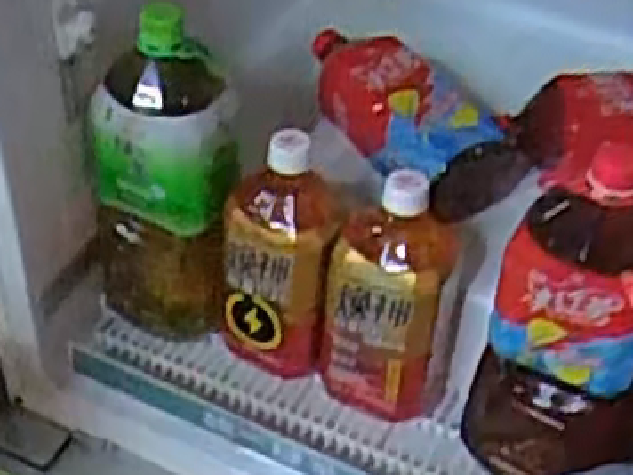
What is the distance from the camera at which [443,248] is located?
3.356 feet

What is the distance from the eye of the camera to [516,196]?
1.067 meters

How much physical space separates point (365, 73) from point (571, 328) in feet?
1.141

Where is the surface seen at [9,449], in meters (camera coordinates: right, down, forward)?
(-0.272, 0.188, 1.057)

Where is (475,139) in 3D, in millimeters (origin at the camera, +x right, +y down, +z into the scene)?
(129, -79, 1010)

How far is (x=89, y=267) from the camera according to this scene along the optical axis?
1.059 metres

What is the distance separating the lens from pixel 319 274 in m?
0.965

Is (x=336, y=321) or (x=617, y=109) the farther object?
(x=617, y=109)

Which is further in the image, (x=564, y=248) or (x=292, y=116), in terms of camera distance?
(x=292, y=116)

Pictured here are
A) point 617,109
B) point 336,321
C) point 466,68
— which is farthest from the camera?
point 466,68

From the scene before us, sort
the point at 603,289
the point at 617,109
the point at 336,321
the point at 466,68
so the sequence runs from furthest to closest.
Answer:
1. the point at 466,68
2. the point at 617,109
3. the point at 336,321
4. the point at 603,289

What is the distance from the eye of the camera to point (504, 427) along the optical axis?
942 millimetres

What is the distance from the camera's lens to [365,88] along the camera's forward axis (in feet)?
3.517

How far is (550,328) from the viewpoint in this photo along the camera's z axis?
2.768 feet

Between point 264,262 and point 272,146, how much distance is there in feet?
0.317

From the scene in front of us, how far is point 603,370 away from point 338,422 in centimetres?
25.0

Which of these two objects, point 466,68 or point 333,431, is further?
point 466,68

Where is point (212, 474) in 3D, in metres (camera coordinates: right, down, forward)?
(-0.087, 0.198, 1.006)

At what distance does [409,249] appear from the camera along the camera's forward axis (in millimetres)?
930

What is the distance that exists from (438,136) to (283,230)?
0.504 feet

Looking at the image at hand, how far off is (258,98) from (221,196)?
0.280ft

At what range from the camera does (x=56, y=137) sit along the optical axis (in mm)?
948

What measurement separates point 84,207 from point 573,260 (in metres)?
0.412
